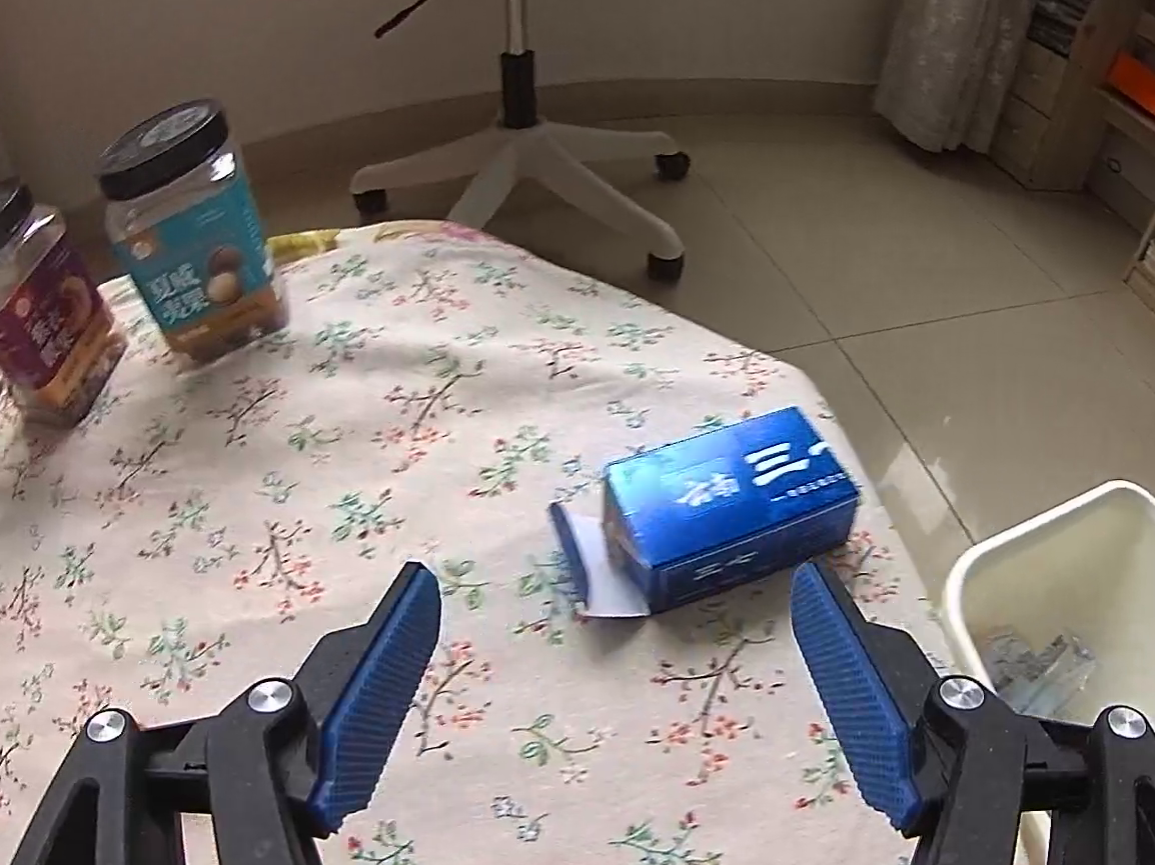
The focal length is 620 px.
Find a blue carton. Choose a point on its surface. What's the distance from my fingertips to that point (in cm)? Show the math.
Where the fingertips would meet: at (615, 578), depth: about 13.1 cm
Blue carton: at (715, 511), depth: about 25.9 cm
Forward = object depth - fingertip depth = 25.9 - 13.1 = 12.8 cm
Right of the fingertips: about 4.2 cm
Down from the fingertips: about 0.5 cm
Distance = sqrt(forward^2 + right^2 + down^2) = sqrt(12.8^2 + 4.2^2 + 0.5^2) = 13.5 cm
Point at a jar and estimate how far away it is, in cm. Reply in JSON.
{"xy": [180, 208], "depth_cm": 28.0}
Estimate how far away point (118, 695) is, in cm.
21.2
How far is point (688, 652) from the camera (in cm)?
25.7
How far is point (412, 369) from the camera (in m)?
0.355
